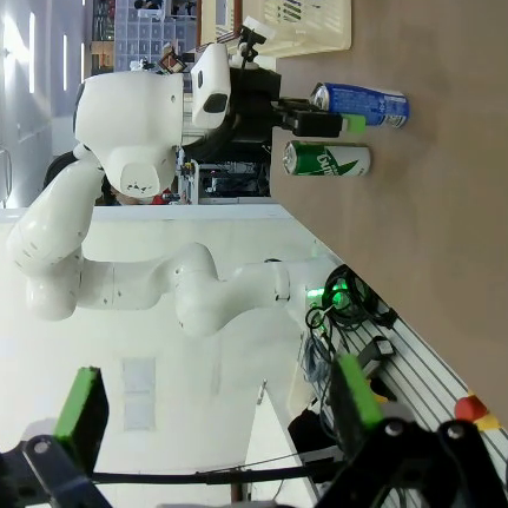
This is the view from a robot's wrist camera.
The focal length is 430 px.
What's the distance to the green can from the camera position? 582 mm.
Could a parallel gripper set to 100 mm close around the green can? Yes.
